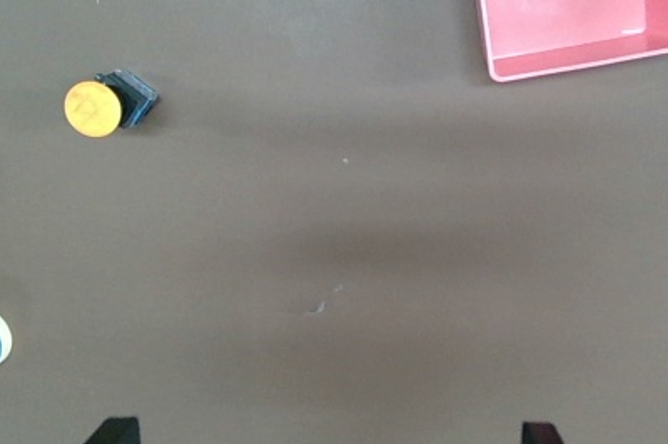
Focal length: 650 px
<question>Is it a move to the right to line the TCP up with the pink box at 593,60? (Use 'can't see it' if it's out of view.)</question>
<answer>Yes.</answer>
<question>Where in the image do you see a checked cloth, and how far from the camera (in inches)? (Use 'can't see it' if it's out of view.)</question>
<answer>can't see it</answer>
